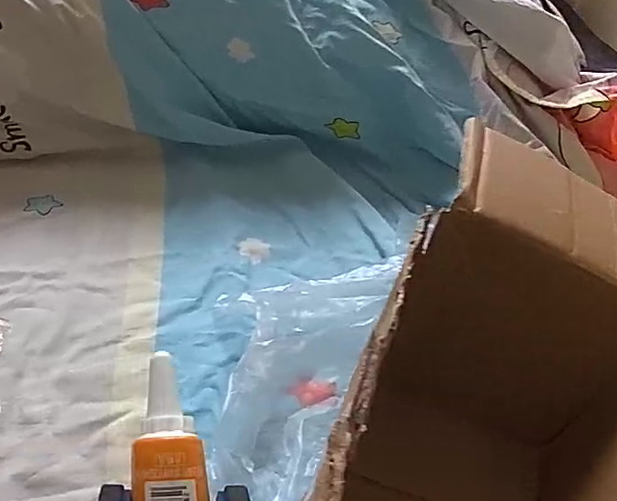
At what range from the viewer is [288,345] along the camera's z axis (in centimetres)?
35.7

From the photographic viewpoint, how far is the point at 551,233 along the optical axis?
0.982 ft

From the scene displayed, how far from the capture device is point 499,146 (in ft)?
1.094

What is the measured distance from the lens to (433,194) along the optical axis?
55.4 centimetres

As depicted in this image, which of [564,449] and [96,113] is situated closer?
[564,449]

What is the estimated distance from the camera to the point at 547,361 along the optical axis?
1.100ft

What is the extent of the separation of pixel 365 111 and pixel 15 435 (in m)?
0.429

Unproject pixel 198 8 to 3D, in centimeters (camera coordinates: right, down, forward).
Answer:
(-8.7, -22.6, 47.6)

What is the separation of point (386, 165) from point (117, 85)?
272mm

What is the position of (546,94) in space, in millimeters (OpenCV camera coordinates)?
(272, -182, 574)

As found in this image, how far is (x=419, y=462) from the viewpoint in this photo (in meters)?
0.355

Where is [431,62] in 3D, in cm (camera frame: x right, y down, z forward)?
(14.1, -20.6, 58.0)

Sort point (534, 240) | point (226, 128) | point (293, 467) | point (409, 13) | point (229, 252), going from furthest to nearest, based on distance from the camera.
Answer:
point (409, 13), point (226, 128), point (229, 252), point (293, 467), point (534, 240)

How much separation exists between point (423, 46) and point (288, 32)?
0.542ft

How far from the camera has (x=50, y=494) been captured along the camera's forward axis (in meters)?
0.291

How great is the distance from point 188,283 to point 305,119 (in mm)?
216

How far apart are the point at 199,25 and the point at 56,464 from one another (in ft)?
1.283

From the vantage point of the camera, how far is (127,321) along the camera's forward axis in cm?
40.0

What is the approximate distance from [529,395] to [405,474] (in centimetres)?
10.2

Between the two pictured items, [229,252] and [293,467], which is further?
[229,252]

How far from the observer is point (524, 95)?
21.91 inches

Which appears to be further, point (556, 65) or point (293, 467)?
point (556, 65)

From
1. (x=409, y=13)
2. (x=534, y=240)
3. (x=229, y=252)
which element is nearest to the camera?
(x=534, y=240)
